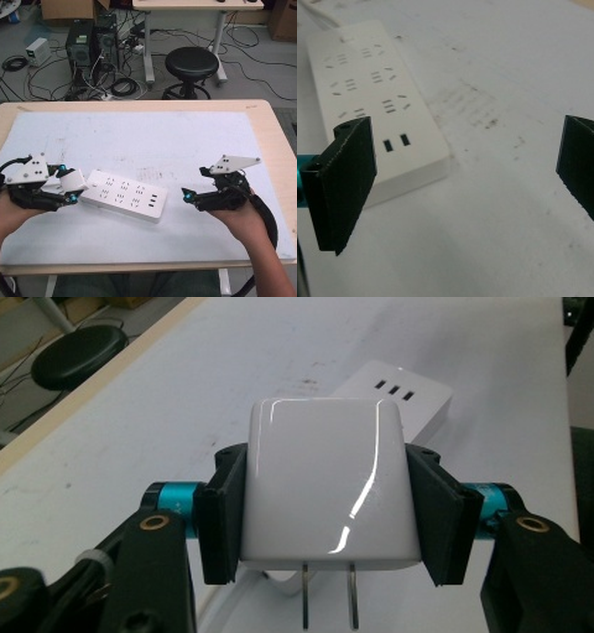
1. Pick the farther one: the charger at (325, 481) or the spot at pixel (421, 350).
Of the pair the charger at (325, 481) and the spot at pixel (421, 350), the one farther out is the spot at pixel (421, 350).
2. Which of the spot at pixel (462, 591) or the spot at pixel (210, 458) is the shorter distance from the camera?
Comparing the spot at pixel (462, 591) with the spot at pixel (210, 458), the nearer to the camera is the spot at pixel (462, 591).
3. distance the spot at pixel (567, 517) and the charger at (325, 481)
The segment joining the spot at pixel (567, 517) and the charger at (325, 481) has a length of 22.0cm.
